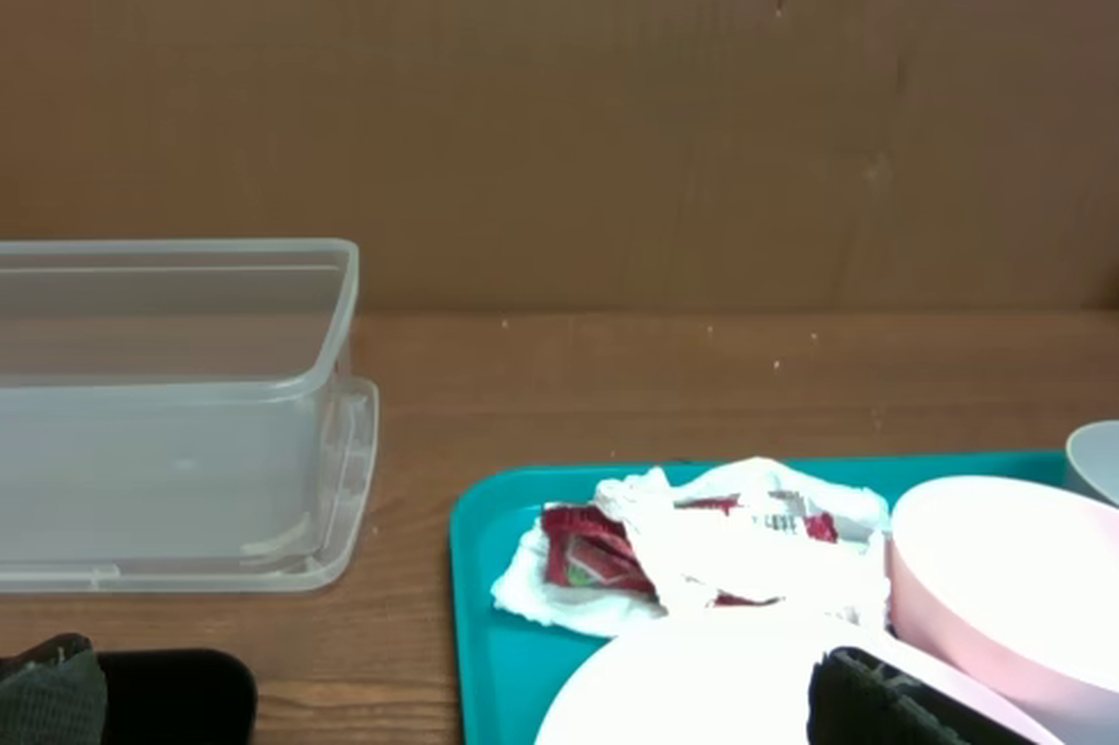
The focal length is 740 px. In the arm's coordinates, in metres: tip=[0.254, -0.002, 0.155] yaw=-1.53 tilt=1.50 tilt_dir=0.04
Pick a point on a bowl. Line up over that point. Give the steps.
Bowl: pixel (1040, 581)
Spot straight below the gripper: below the picture
Error right in the picture ≈ 0.255 m
Error up in the picture ≈ 0.177 m
Picture right, in the arm's axes = (cos(yaw), sin(yaw)) = (cos(-1.53), sin(-1.53)) = (0.041, -0.999)
Picture up, in the arm's axes = (-sin(yaw), cos(yaw)) = (0.999, 0.041)
Move = error right × picture right + error up × picture up = 0.255 × (0.041, -0.999) + 0.177 × (0.999, 0.041) = (0.187, -0.247) m
New position = tip + move = (0.254, -0.002) + (0.187, -0.247) = (0.441, -0.249) m
Distance to move = √(0.187² + (-0.247)²) = 0.310 m
Lined up already (within 0.02 m)? 0.310 ≥ 0.02, so no
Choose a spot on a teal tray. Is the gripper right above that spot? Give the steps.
Teal tray: pixel (521, 659)
Spot straight below the gripper: below the picture
Error right in the picture ≈ 0.028 m
Error up in the picture ≈ 0.145 m
Picture right, in the arm's axes = (cos(yaw), sin(yaw)) = (cos(-1.53), sin(-1.53)) = (0.041, -0.999)
Picture up, in the arm's axes = (-sin(yaw), cos(yaw)) = (0.999, 0.041)
Move = error right × picture right + error up × picture up = 0.028 × (0.041, -0.999) + 0.145 × (0.999, 0.041) = (0.146, -0.022) m
New position = tip + move = (0.254, -0.002) + (0.146, -0.022) = (0.400, -0.024) m
Distance to move = √(0.146² + (-0.022)²) = 0.148 m
Lined up (within 0.02 m)? 0.148 ≥ 0.02, so no
